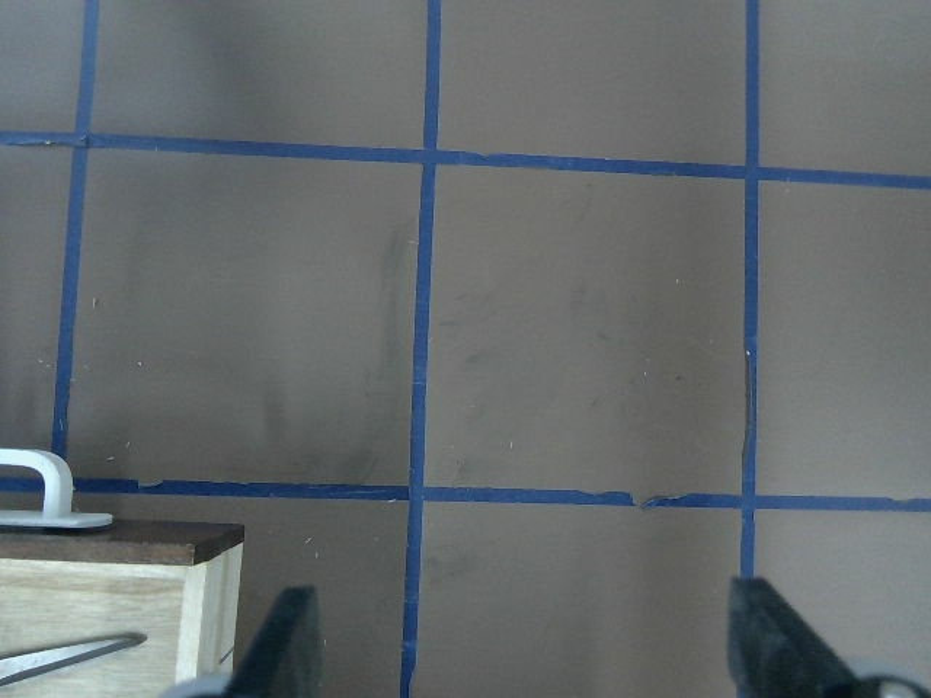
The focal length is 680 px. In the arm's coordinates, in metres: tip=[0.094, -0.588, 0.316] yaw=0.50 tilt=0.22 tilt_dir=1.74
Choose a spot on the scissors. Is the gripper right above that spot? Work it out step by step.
Scissors: at (34, 662)
Where the gripper would land: (459, 480)
Gap right in the image ≈ -0.219 m
Gap up in the image ≈ -0.074 m
Image right, in the arm's axes = (cos(yaw), sin(yaw)) = (cos(0.50), sin(0.50)) = (0.878, 0.479)
Image up, in the arm's axes = (-sin(yaw), cos(yaw)) = (-0.479, 0.878)
Move = gap right × image right + gap up × image up = -0.219 × (0.878, 0.479) + (-0.074) × (-0.479, 0.878) = (-0.157, -0.170) m
Goal = tip + move = (0.094, -0.588) + (-0.157, -0.170) = (-0.063, -0.758) m
Length of the move = √((-0.157)² + (-0.170)²) = 0.231 m
Lined up (within 0.02 m)? 0.231 ≥ 0.02, so no
